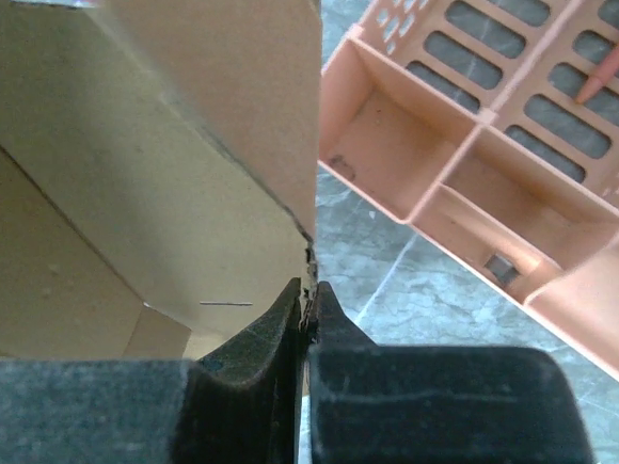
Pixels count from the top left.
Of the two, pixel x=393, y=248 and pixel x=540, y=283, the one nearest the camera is pixel x=540, y=283.
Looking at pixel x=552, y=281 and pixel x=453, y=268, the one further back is pixel x=453, y=268.
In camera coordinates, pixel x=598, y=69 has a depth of 24.7 cm.
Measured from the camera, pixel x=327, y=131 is 27.6 cm away.
